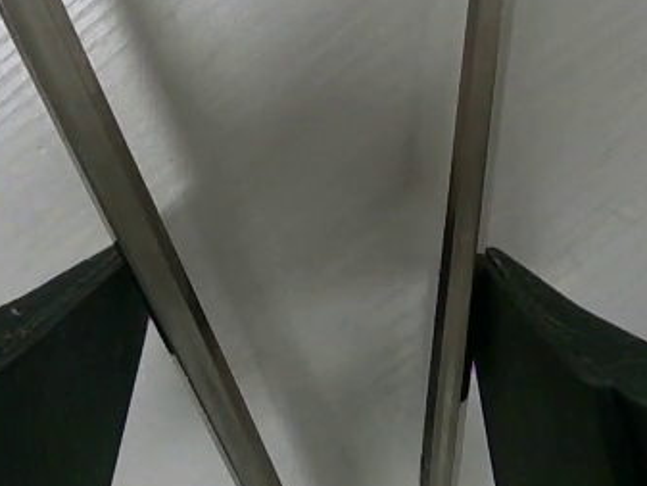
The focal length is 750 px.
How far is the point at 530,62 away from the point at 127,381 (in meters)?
0.09

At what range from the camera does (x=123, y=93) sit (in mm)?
142

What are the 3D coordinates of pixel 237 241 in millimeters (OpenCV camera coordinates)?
(-18, -1, 155)

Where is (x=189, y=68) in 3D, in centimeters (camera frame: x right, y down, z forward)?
(-2.5, -3.3, 14.0)

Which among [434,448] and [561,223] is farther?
[434,448]

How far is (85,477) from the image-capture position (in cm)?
11.9

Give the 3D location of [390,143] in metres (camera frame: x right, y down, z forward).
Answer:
(0.013, -0.019, 0.144)

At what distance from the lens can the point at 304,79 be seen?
0.14 meters

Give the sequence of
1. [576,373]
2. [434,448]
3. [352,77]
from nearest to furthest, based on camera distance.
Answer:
1. [576,373]
2. [352,77]
3. [434,448]

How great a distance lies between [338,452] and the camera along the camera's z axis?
0.18 m

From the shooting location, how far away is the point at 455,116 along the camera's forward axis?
14.1cm

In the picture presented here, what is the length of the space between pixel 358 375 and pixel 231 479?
4.1 cm

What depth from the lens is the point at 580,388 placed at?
0.08 m

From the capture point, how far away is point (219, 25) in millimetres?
136

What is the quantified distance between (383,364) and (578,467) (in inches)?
3.36

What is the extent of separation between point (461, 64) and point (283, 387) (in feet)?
0.26

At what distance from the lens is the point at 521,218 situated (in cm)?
14.9

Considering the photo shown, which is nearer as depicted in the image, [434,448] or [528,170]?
[528,170]

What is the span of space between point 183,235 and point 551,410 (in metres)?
0.09

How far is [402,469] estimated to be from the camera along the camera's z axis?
177mm

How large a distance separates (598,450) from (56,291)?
0.08 m

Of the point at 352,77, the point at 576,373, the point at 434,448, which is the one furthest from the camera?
the point at 434,448

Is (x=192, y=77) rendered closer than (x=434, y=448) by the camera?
Yes
